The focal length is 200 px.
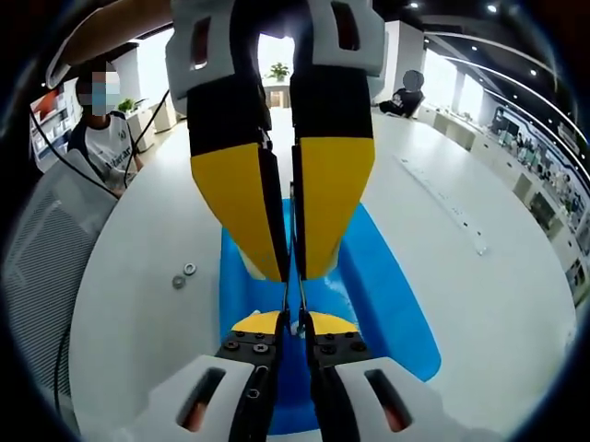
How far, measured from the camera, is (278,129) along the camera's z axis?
1.544 feet

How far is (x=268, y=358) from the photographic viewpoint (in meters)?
0.062

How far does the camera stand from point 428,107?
210.7cm

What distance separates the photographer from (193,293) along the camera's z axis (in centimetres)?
15.6

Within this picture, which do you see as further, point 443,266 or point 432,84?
point 432,84

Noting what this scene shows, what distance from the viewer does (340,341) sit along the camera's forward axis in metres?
0.073

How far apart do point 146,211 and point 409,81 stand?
2498mm

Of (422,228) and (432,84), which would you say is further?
(432,84)

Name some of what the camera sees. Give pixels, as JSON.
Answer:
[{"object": "thin metal tweezers", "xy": [302, 296]}]

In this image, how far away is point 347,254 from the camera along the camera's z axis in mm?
187

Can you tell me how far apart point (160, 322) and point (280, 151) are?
1.136ft

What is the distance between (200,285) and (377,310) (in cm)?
16.0

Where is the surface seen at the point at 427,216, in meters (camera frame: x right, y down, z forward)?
(0.193, -0.013, 0.242)

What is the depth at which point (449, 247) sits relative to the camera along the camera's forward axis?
20.1 cm

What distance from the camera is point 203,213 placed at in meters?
0.234

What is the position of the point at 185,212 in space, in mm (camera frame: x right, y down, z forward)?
(-151, -18, 235)

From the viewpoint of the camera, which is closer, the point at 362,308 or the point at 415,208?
the point at 362,308
